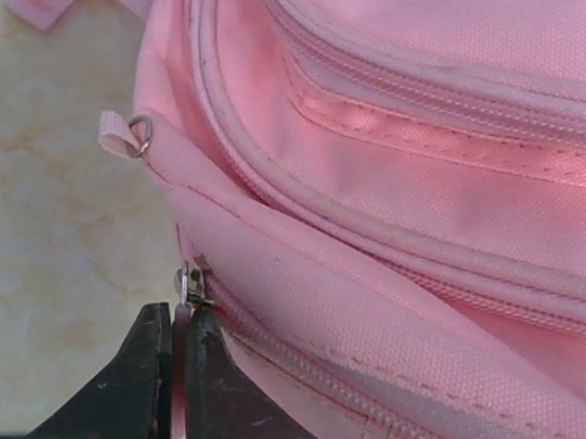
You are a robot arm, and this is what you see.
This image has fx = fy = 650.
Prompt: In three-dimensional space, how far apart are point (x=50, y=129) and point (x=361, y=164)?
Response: 19 centimeters

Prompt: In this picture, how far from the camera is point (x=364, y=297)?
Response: 15 centimeters

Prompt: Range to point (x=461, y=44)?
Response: 17 centimeters

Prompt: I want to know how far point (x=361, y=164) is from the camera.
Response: 17 centimeters

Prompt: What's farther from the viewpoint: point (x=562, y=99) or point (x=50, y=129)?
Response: Point (x=50, y=129)

